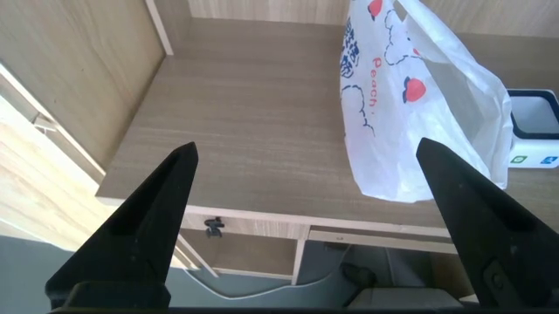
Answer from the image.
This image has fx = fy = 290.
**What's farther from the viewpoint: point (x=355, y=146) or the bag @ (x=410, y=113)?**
Point (x=355, y=146).

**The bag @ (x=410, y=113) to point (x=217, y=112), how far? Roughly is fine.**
317 mm.

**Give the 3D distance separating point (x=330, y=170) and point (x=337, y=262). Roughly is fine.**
729 mm.

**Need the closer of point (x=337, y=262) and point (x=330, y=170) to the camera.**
Point (x=330, y=170).

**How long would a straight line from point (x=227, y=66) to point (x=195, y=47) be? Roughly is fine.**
97 mm.

